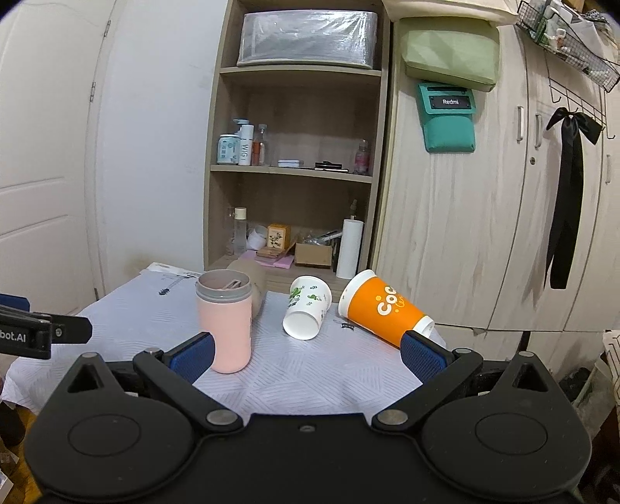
To fit around the pink cup at (227,322), the fingers should spread 2.3in.
Of the white-clothed table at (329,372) and the pink cup at (227,322), nearest the camera position is the pink cup.
The 3D distance between the orange paper cup at (386,308) and the pink cup at (227,322) comes to 8.9in.
From the lens, the orange paper cup at (386,308) is about 15.6in away.
